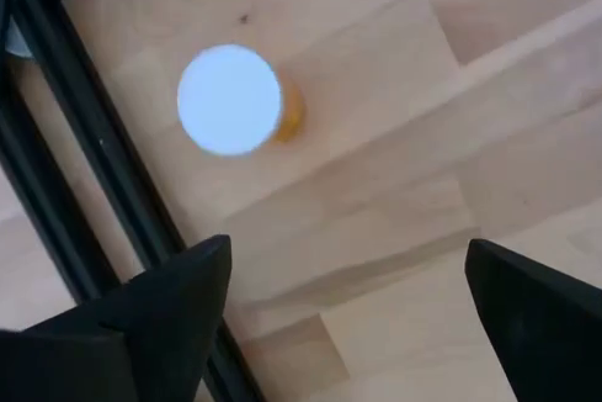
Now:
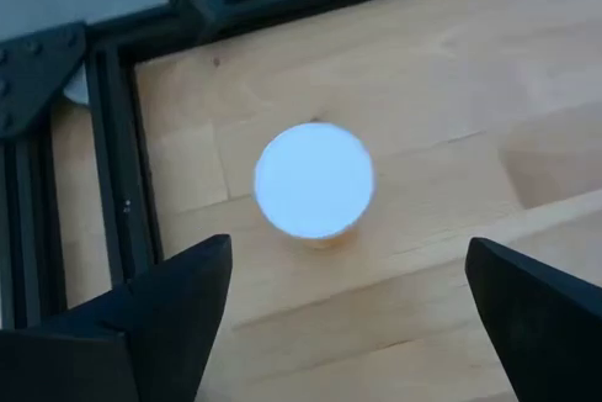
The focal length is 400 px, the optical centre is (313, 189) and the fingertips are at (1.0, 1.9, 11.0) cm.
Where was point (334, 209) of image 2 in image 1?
[251, 122]
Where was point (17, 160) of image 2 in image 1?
out of view
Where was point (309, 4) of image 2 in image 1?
out of view
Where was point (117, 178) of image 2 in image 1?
[85, 120]
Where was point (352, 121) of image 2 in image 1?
[281, 11]
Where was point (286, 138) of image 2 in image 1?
[195, 69]
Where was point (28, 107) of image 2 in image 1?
out of view
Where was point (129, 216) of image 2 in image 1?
[107, 154]
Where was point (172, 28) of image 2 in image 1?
out of view
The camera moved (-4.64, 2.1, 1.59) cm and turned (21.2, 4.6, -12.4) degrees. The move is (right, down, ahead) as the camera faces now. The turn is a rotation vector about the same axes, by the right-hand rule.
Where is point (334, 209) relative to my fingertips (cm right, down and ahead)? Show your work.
In image 1: (251, 122)
Lens distortion: small
With the camera's turn undone = (251, 122) rotated by (-21.2, -4.6, 12.4) degrees = (217, 255)
Shift in x = 217 - 334 = -117 px
Pixels from centre = 217 - 313 = -96 px
Depth = (focal length × move right - pixels from centre × move ahead) / shift = (400 × (-4.64) - (-96) × 1.59) / (-117) = (-1856 - (-152.64)) / (-117) = -1703.36 / (-117) = 14.6 cm
Right of the camera = (x - centre x) × depth / focal length = (334 - 313) × 14.6 / 400 = 0.8 cm
Down from the camera = (y - centre y) × depth / focal length = (209 - 189) × 14.6 / 400 = 0.7 cm
From the fingertips = (right, down, depth) - fingertips = (0.8, 0.7, 14.6) - (1.0, 1.9, 11.0) = (-0.2, -1.2, 3.6) cm
Is that point where the fingertips would close? no
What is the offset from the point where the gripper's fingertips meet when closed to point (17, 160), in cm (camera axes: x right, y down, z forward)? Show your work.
In image 1: out of view, so can't triangulate
Depth ≈ 21.4 cm
Right of the camera ≈ -16.1 cm
Down from the camera ≈ -1.5 cm
From the fingertips = (right, down, depth) - fingertips = (-16.1, -1.5, 21.4) - (1.0, 1.9, 11.0) = (-17.1, -3.4, 10.4) cm
Is that point where the fingertips would close? no
